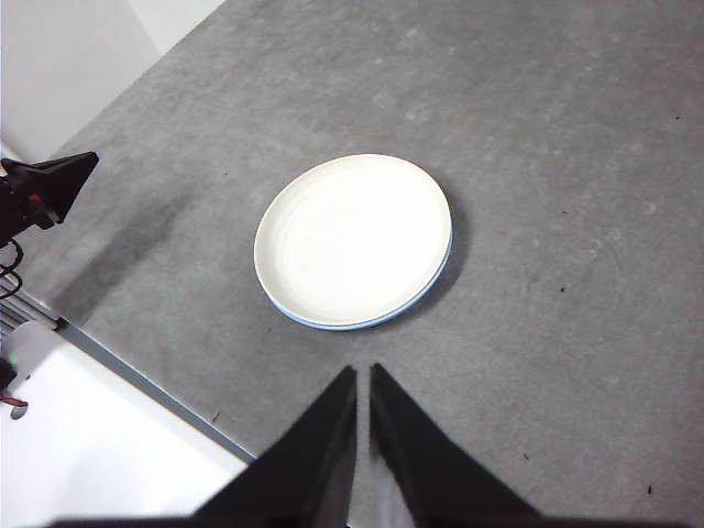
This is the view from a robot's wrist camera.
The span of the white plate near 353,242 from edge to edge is 20.1cm.
